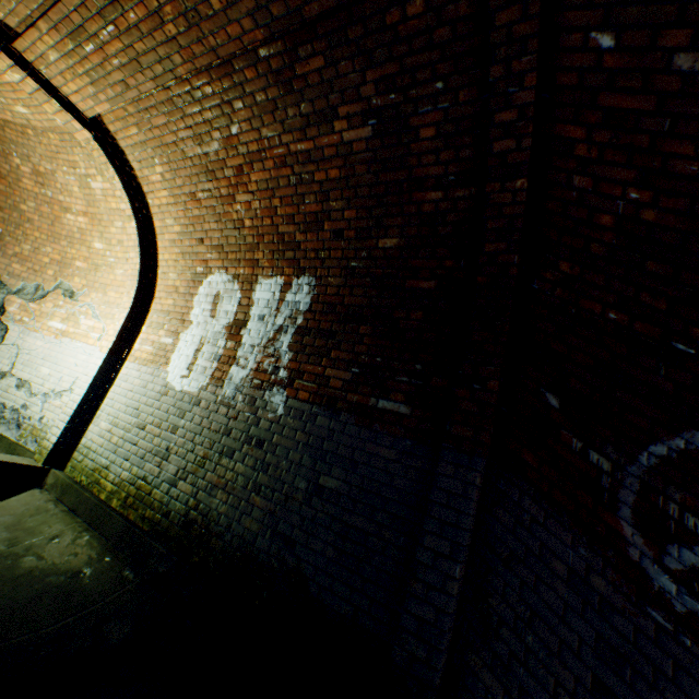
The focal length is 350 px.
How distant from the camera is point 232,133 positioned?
3.69 metres

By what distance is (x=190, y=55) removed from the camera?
312 centimetres

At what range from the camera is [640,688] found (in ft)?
5.73

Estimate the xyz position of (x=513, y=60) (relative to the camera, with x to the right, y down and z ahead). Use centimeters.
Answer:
(101, -178, 215)

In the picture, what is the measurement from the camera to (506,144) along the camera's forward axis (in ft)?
7.82

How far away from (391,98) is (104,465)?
494cm

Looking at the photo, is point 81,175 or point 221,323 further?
point 81,175

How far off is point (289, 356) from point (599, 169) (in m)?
2.91

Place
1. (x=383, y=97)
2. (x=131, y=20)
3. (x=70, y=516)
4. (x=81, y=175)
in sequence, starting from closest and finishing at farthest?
1. (x=383, y=97)
2. (x=131, y=20)
3. (x=70, y=516)
4. (x=81, y=175)

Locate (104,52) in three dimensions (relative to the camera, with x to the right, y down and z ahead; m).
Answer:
(-2.38, -2.88, 3.39)

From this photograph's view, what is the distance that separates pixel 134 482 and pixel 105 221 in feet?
13.9

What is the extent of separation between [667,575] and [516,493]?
0.79 metres

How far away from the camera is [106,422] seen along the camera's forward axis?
15.0 feet

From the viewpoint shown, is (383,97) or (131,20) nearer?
(383,97)

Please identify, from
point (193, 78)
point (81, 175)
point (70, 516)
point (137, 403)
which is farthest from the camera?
point (81, 175)

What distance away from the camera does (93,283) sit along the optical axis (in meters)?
5.91

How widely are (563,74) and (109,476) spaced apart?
5576 millimetres

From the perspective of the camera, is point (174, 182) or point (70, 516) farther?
point (174, 182)

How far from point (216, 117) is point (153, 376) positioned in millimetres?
3146

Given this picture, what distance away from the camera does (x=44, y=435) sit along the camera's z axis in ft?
16.4

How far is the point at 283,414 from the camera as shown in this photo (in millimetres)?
3408

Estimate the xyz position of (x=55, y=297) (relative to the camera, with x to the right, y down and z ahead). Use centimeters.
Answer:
(-509, -90, 605)

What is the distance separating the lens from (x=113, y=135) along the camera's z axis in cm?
455
